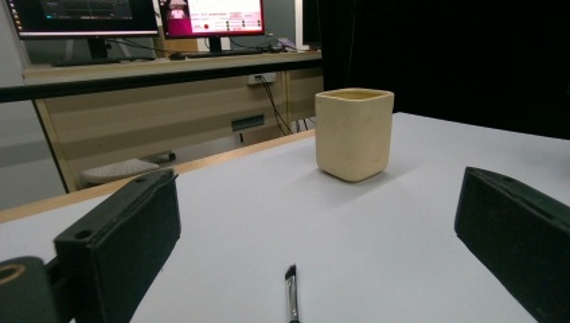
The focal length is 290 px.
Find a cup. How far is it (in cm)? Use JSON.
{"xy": [352, 109], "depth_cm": 34.2}
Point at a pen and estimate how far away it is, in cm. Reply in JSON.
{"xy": [292, 272], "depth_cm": 23.2}
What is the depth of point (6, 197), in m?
1.110
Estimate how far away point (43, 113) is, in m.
1.121
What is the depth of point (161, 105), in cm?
137.1
